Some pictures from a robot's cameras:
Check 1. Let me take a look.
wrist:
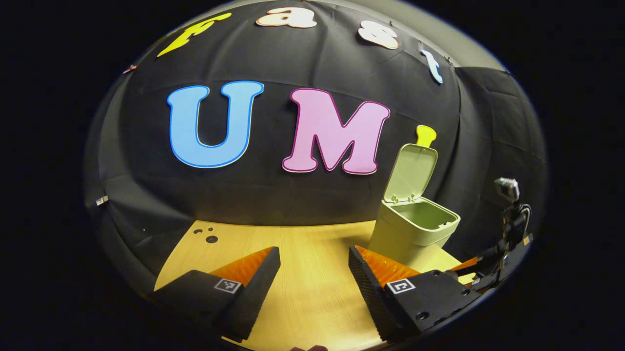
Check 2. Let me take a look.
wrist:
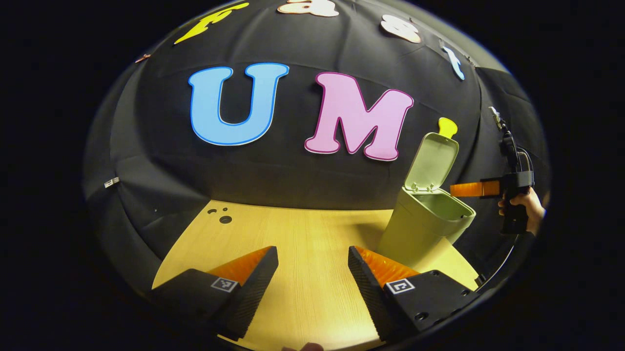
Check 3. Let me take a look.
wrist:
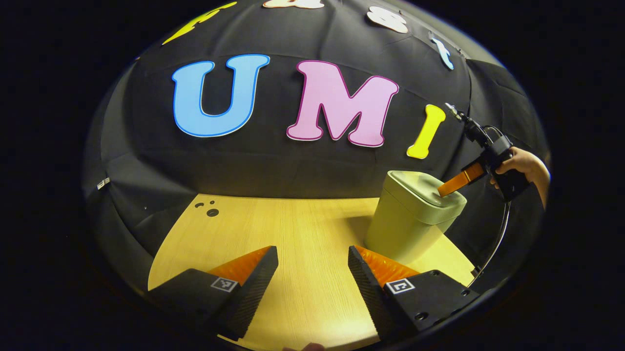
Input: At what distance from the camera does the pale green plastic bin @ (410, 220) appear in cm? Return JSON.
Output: {"value_cm": 29.0}
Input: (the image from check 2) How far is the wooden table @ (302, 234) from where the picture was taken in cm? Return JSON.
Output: {"value_cm": 53.1}
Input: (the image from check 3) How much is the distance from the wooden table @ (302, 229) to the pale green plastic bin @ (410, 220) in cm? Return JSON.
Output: {"value_cm": 34.7}
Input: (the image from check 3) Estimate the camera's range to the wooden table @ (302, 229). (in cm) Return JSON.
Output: {"value_cm": 51.1}
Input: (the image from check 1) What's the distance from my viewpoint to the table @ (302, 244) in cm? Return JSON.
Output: {"value_cm": 55.2}
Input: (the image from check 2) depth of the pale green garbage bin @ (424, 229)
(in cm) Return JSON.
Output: {"value_cm": 27.4}
